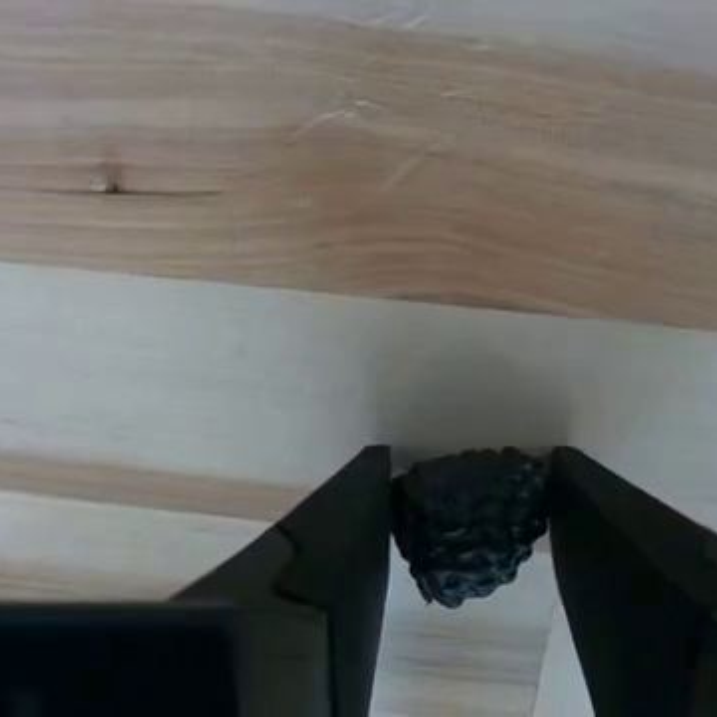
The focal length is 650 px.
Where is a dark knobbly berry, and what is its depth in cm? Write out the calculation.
Position in the image: (467, 522)
Edge pixels: (467, 450), (480, 597)
Span in the image = sqrt((480 - 467)^2 + (597 - 450)^2) = 148 px
Real span ≈ 2.3 cm
Distance = focal length * real span / span in the image = 650 * 2.3 / 148 = 10.1 cm
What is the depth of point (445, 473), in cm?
10.2
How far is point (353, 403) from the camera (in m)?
0.11
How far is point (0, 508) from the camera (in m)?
0.12
